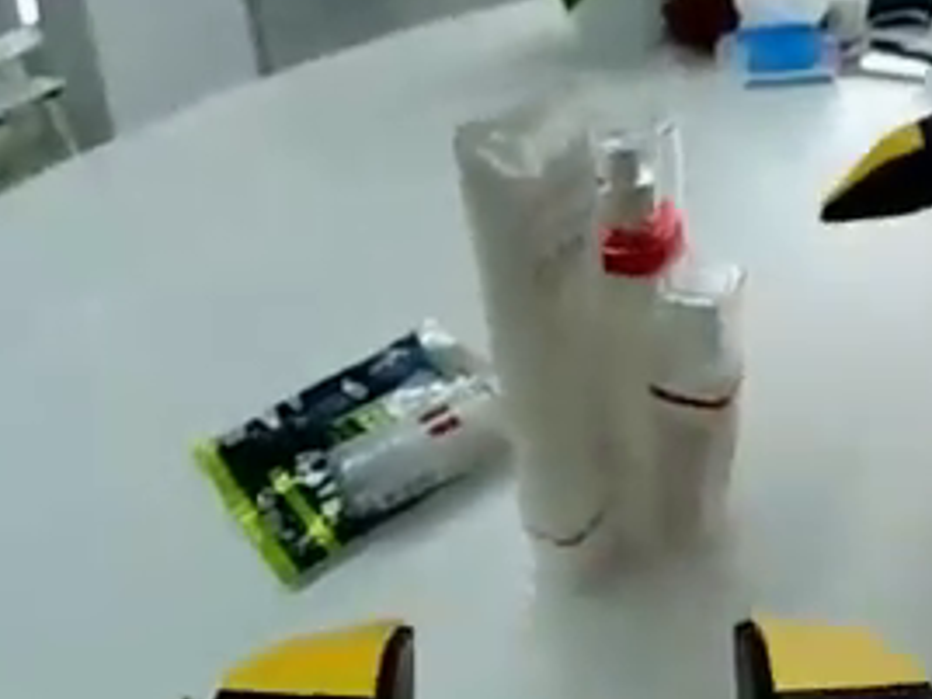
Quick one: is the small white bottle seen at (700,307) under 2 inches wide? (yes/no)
Yes.
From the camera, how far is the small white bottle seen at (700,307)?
8.9 inches.
